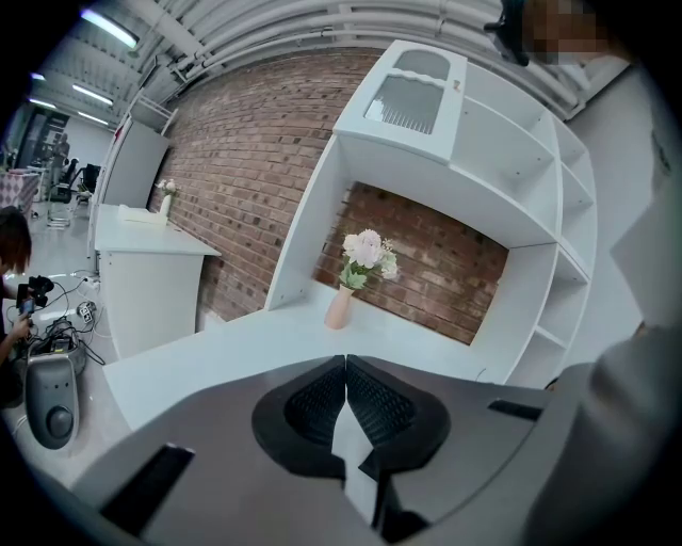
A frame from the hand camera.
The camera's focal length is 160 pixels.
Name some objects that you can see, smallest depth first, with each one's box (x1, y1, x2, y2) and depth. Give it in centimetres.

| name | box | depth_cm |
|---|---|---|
| pale pink flower bouquet | [325, 229, 397, 330] | 35.9 |
| pink vase | [324, 286, 354, 330] | 46.4 |

